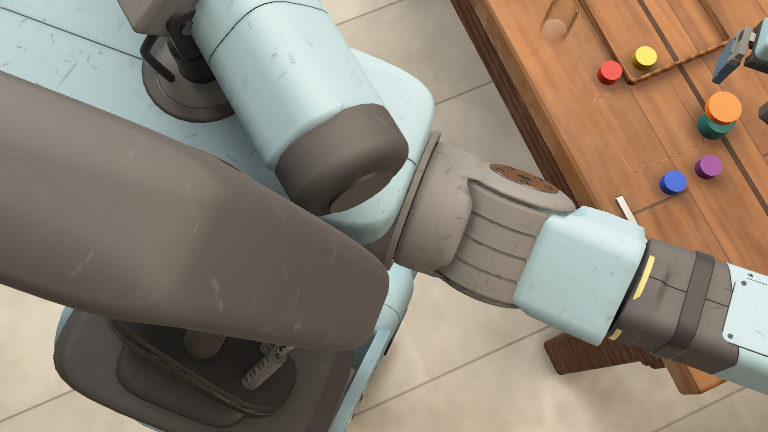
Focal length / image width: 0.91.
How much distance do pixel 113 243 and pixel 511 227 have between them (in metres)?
0.444

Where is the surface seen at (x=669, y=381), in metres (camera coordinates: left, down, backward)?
(-0.705, 0.409, -1.733)

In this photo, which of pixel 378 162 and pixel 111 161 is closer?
pixel 111 161

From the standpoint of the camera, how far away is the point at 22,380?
1698 millimetres

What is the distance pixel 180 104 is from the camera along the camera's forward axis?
1.874 ft

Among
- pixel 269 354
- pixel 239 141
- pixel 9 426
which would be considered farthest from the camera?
pixel 9 426

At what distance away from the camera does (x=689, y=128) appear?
1045 millimetres

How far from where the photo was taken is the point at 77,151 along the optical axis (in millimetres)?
184

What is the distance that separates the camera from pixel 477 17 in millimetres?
1235

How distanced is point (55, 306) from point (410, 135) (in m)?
1.474

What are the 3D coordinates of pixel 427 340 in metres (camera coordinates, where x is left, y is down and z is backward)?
(-0.108, 0.310, -1.746)

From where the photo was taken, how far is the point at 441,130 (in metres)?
1.895

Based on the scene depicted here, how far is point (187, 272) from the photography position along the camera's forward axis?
7.23 inches

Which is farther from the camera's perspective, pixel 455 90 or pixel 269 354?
pixel 455 90

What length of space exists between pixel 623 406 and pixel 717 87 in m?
0.930

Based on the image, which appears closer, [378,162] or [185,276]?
[185,276]

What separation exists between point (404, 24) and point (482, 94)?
0.987 ft

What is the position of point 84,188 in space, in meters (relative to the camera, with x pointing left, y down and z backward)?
(0.077, -0.007, -0.181)

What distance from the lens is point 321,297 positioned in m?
0.244

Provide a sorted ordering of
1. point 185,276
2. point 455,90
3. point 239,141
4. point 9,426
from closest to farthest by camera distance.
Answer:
point 185,276, point 239,141, point 9,426, point 455,90

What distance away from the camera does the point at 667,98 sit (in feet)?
3.468

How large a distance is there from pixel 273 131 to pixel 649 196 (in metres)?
0.734

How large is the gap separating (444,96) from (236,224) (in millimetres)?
1771
